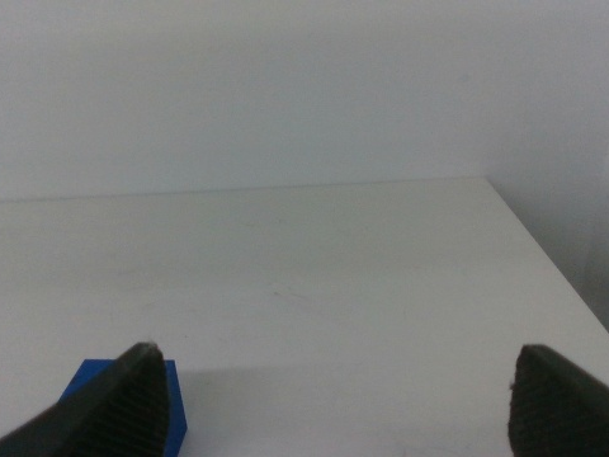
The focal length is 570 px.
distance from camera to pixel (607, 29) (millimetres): 597
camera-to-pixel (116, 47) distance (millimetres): 592
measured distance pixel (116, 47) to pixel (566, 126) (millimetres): 495
